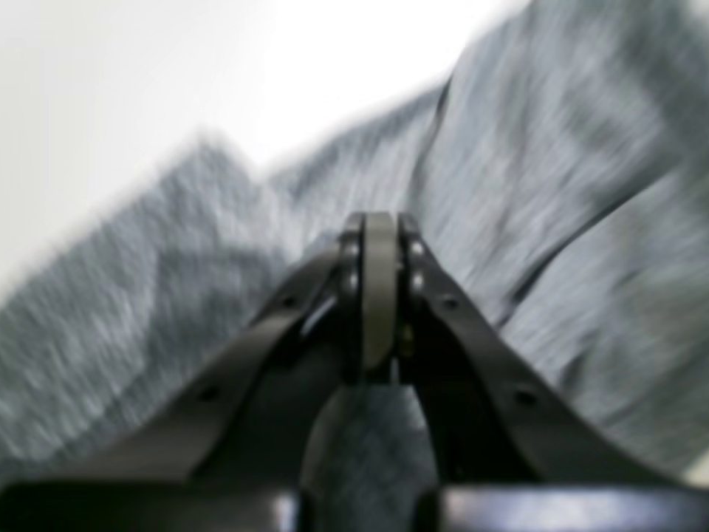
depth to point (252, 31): 17.5 cm
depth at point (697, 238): 18.9 cm
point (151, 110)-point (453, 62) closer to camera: Point (151, 110)
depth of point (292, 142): 16.7 cm
